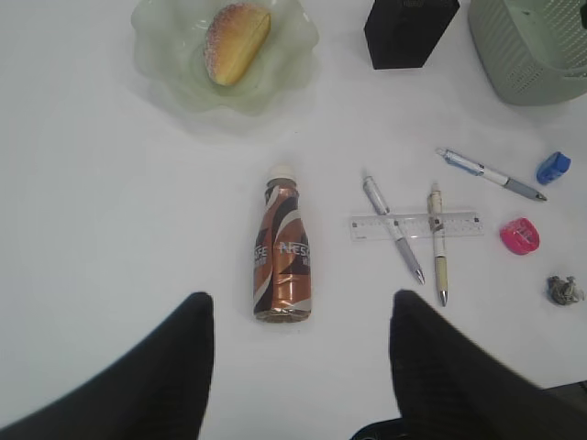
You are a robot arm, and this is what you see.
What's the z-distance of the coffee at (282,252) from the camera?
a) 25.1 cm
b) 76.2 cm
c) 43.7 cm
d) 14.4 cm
c)
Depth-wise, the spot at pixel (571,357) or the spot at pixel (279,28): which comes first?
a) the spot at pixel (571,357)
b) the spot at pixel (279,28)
a)
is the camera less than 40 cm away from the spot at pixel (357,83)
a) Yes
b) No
b)
